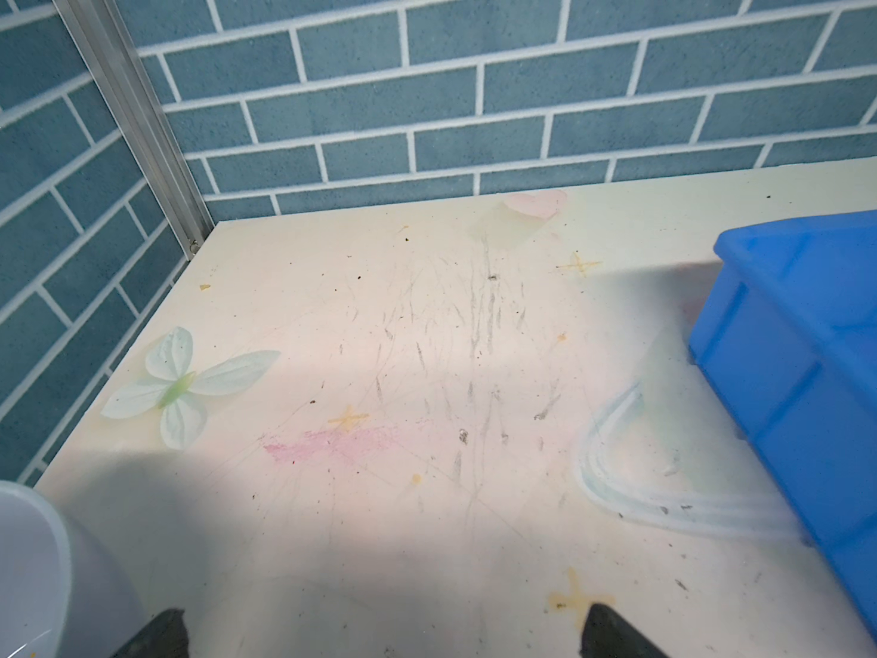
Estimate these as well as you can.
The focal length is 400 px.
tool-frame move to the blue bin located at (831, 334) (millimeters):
right 159 / up 34 / forward 70
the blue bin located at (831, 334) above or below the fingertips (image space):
above
